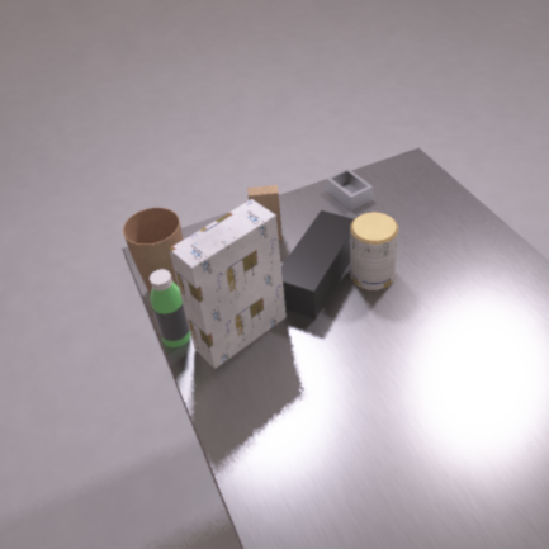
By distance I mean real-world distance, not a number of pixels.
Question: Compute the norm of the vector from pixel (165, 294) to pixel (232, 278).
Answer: 113 mm

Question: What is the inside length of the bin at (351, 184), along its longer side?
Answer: 63 mm

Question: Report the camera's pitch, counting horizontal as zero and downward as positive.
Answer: 45°

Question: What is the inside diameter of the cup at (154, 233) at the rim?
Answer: 86 mm

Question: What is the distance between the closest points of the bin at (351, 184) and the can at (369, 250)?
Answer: 136 mm

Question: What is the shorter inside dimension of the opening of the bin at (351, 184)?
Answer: 39 mm

